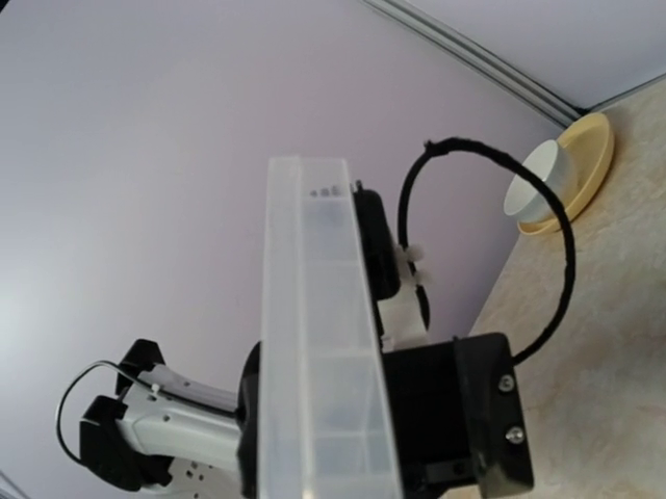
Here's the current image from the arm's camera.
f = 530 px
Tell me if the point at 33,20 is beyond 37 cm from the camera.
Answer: yes
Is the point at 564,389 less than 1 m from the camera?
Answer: yes
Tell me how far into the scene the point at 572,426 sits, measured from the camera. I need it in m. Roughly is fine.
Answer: Roughly 0.45 m from the viewpoint.
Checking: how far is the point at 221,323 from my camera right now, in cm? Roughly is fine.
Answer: Around 80 cm.
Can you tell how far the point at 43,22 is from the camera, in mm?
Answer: Approximately 775 mm.
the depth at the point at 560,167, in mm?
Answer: Depth: 631 mm.
